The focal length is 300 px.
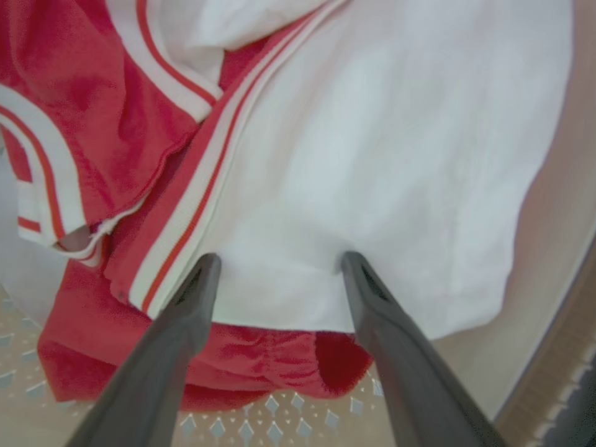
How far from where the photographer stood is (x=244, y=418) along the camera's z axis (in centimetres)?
15.1

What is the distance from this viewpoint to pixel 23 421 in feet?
0.33

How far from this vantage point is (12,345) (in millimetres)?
122

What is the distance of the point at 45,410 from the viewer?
0.359ft

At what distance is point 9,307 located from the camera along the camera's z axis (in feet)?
0.43

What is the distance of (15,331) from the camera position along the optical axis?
0.13 metres

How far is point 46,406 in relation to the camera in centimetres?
11.1

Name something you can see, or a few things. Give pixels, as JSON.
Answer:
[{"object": "clothing", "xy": [362, 156]}]
